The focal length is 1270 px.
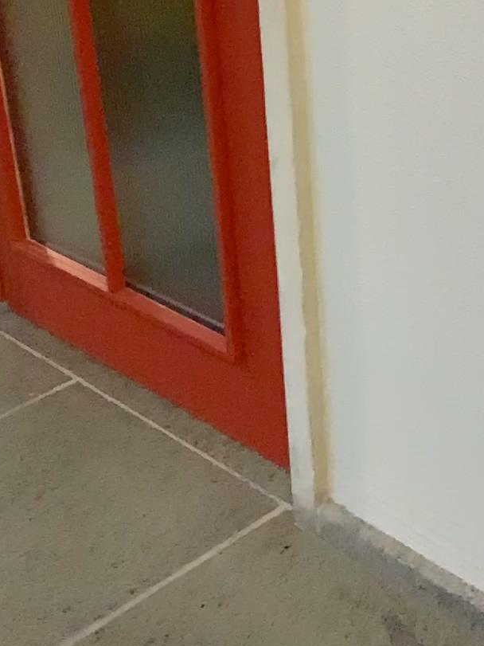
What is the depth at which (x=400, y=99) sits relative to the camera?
68.8 inches

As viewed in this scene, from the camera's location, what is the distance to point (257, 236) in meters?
2.22

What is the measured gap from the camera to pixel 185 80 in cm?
349

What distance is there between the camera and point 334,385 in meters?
2.10

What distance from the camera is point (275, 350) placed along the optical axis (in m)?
2.27

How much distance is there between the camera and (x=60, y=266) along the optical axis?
2864 mm

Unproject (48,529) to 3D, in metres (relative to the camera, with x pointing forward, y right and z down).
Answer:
(2.35, -0.35, 0.37)

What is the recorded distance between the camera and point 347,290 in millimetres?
1991

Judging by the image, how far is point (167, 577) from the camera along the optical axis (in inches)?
86.9

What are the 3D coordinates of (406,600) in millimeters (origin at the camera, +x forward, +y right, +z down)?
(2085, 268, 449)

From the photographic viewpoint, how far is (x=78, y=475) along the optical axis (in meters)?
2.50
